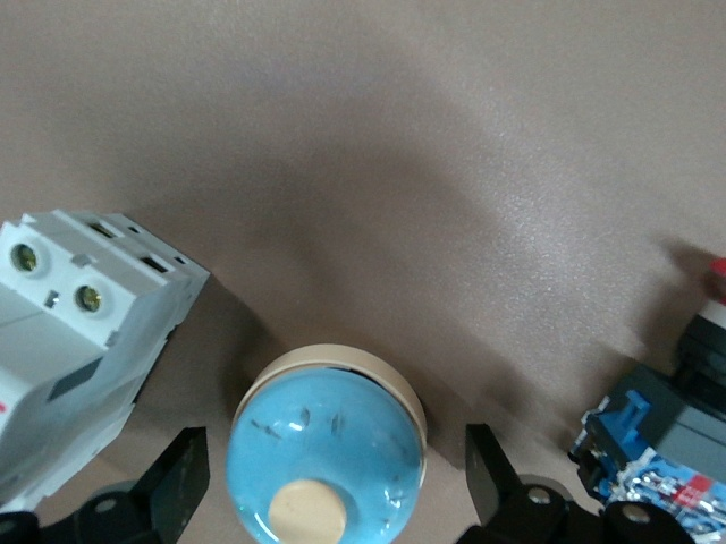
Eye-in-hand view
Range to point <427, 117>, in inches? 5.0 inches
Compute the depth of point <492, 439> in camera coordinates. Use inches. 5.3 inches
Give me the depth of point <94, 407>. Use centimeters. 11.6 centimeters
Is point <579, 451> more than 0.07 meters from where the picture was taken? yes
